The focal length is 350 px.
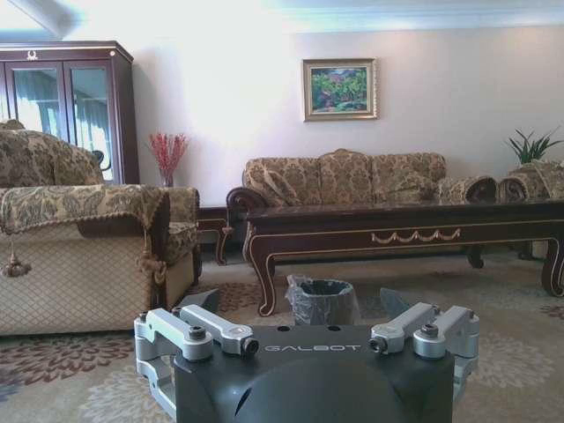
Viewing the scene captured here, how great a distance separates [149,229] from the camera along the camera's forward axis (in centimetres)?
148.4

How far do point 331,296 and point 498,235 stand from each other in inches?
44.36

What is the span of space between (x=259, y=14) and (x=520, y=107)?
304.9 centimetres

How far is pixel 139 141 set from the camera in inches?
145.72

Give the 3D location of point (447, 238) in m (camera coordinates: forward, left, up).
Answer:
(1.761, -0.832, -0.110)

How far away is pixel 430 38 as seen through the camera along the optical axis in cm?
376.7

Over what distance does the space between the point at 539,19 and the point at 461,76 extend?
3.489 ft

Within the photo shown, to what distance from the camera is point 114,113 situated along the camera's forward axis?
3.27 m

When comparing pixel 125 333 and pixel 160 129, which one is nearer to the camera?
pixel 125 333

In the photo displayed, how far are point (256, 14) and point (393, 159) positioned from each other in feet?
6.95

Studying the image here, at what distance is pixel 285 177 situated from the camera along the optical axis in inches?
135.08

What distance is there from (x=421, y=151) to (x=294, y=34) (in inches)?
73.60

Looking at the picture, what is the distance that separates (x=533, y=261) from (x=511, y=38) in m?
2.66

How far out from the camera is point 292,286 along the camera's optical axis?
1259 millimetres

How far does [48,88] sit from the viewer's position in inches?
128.51

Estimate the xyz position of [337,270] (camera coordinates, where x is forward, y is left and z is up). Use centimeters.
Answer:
(263.3, -41.1, -41.0)

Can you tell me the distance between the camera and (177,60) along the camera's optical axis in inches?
144.41

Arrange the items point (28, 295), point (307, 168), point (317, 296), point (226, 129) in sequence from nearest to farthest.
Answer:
point (317, 296) < point (28, 295) < point (307, 168) < point (226, 129)

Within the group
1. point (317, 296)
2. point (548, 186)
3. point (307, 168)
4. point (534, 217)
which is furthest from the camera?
point (307, 168)

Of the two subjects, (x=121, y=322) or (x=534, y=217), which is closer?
(x=121, y=322)

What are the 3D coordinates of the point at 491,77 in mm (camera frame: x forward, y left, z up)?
(3819, -2302, 1549)

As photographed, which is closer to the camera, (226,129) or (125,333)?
(125,333)

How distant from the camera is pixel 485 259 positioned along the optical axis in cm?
277.0
